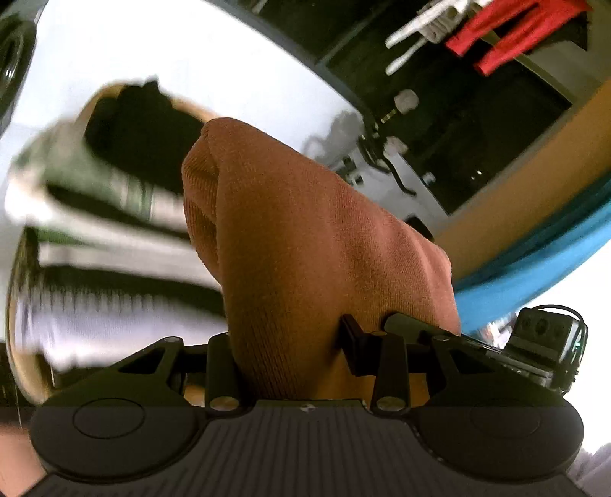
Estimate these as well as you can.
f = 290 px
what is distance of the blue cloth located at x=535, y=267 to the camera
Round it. 26 inches
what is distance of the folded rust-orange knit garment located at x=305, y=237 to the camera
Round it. 4 inches
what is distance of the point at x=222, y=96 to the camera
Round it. 55 inches
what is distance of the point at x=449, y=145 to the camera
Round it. 66 inches
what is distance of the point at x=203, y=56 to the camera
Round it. 47 inches
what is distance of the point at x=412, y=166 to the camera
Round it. 71 inches
